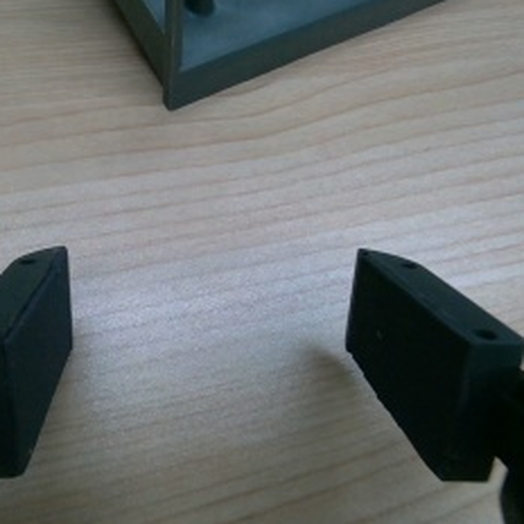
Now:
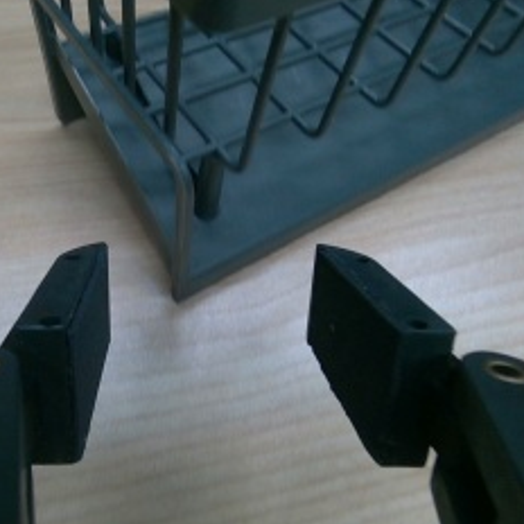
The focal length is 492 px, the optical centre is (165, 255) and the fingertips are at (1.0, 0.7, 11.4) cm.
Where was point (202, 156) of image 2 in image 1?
out of view
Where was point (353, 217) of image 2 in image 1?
[359, 42]
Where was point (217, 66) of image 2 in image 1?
out of view
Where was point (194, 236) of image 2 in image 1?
[186, 28]
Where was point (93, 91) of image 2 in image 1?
out of view
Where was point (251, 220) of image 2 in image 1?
[251, 18]
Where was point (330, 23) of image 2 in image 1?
out of view
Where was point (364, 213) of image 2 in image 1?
[372, 37]
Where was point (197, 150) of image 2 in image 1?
out of view
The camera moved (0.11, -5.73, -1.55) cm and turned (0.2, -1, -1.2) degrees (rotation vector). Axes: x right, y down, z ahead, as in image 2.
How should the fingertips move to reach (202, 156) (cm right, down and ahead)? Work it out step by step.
Same point in image 1: out of view, so can't triangulate
Estimated depth ≈ 12.8 cm
Right of the camera = (x - centre x) * depth / focal length = (202 - 165) * 12.8 / 492 = 1.0 cm
Down from the camera = (y - centre y) * depth / focal length = (156 - 255) * 12.8 / 492 = -2.6 cm
From the fingertips = (right, down, depth) - fingertips = (1.0, -2.6, 12.8) - (1.0, 0.7, 11.4) = (0.0, -3.3, 1.4) cm
Between the fingers? no
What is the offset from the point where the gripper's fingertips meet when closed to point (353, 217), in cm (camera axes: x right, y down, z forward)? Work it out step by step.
Same point in image 1: (359, 42)
Lens distortion: small
With the camera's turn undone = (359, 42) rotated by (-0.2, 1, 1.2) degrees = (373, 47)
Disparity in y = 47 - 217 = -170 px
Pixels from centre = 47 - 255 = -208 px
Depth = (focal length * move down - pixels from centre * move ahead) / disparity = (492 * (-5.73) - (-208) * (-1.55)) / (-170) = (-2819.16 - 322.4) / (-170) = -3141.56 / (-170) = 18.5 cm
Right of the camera = (x - centre x) * depth / focal length = (353 - 165) * 18.5 / 492 = 7.1 cm
Down from the camera = (y - centre y) * depth / focal length = (217 - 255) * 18.5 / 492 = -1.4 cm
From the fingertips = (right, down, depth) - fingertips = (7.1, -1.4, 18.5) - (1.0, 0.7, 11.4) = (6.1, -2.1, 7.1) cm
Between the fingers? no
